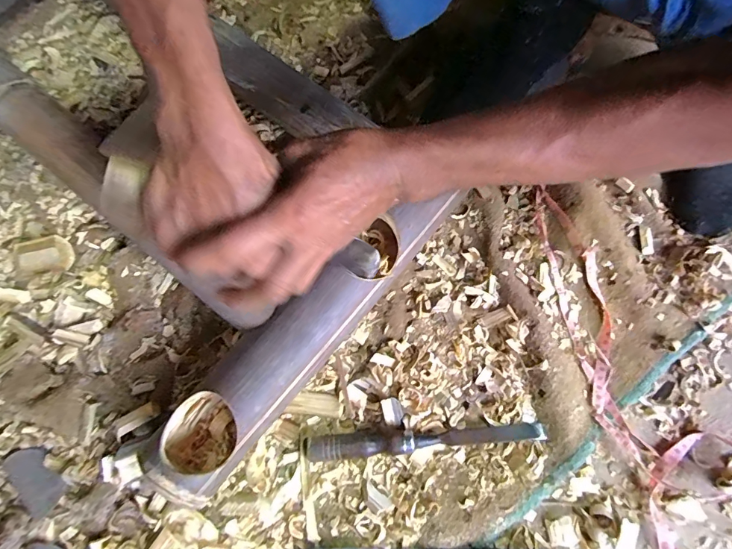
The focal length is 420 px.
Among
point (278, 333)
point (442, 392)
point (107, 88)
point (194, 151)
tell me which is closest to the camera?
point (194, 151)

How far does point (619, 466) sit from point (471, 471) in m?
0.15

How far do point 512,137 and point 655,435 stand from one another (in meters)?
0.37

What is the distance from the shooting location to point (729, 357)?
17.21 inches

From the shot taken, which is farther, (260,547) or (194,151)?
(260,547)

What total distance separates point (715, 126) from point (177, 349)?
0.50m

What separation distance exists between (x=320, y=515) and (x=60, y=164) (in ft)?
1.52

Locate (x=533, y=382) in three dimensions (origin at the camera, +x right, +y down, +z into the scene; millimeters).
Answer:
(182, 116, 442)

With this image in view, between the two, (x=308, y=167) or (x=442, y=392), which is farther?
(x=442, y=392)

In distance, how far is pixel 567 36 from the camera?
42.1 centimetres

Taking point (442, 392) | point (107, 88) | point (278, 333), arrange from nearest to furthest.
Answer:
point (278, 333)
point (442, 392)
point (107, 88)

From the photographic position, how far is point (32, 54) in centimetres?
58.7

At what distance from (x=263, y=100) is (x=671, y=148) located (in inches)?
15.44

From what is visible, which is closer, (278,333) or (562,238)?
(278,333)

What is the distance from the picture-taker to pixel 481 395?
17.54 inches

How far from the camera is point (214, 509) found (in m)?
0.43

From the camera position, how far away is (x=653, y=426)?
42.6 centimetres

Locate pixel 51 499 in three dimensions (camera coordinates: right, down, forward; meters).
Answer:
(-0.320, 0.230, 0.438)

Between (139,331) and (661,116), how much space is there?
517mm

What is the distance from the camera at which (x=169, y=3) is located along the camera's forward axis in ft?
0.82

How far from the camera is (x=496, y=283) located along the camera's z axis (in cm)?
47.0

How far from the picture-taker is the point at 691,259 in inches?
17.95

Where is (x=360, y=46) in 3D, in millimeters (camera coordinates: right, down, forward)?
(-7, -308, 563)
